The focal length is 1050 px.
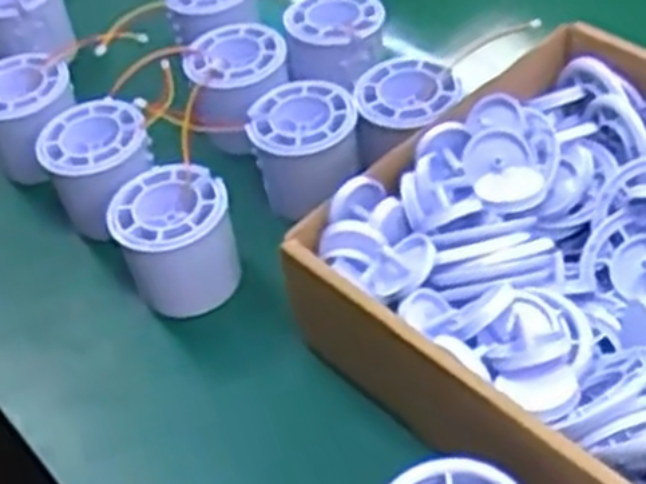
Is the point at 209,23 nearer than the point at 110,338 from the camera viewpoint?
No

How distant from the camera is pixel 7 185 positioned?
593 millimetres

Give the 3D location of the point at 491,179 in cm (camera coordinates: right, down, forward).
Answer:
(7.4, -2.7, 46.2)

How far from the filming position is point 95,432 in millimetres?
474

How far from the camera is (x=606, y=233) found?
0.456 metres

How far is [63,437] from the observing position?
46.9 centimetres

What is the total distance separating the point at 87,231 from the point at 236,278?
9.7 centimetres

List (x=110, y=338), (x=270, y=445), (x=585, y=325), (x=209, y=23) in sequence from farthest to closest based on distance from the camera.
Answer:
(x=209, y=23) > (x=110, y=338) > (x=270, y=445) > (x=585, y=325)

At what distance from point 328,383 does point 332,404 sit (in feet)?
0.039

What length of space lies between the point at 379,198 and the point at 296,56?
13.4 cm

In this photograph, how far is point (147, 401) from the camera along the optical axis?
0.486m

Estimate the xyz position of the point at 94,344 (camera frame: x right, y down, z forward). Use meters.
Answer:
(-0.110, 0.049, 0.514)

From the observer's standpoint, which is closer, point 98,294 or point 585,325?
point 585,325

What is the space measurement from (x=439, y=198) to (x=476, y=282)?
0.140 ft

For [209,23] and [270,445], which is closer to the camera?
[270,445]

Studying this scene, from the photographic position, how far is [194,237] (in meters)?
0.478

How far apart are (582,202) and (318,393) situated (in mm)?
148

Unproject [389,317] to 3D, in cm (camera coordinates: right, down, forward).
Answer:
(2.6, 2.9, 40.4)

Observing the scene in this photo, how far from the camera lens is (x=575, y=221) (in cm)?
47.0

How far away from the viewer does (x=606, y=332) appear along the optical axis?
42.3 centimetres

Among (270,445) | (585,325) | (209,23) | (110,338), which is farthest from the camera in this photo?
(209,23)

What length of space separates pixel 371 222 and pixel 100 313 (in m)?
0.156

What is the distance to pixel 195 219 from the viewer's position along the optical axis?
0.481 meters
